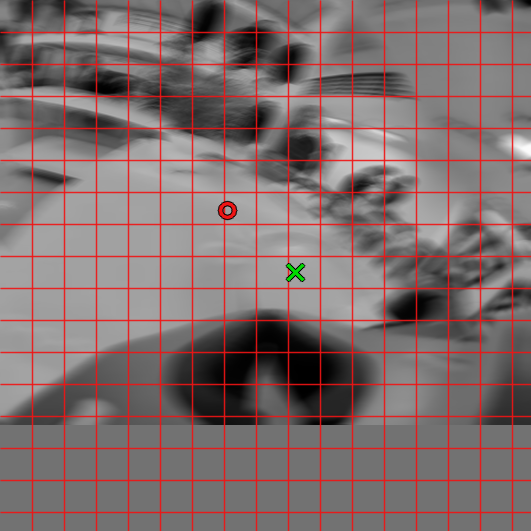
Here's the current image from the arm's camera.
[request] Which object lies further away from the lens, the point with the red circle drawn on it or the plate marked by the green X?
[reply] The point with the red circle drawn on it
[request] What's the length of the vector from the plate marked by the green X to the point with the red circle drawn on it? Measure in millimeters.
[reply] About 163 mm
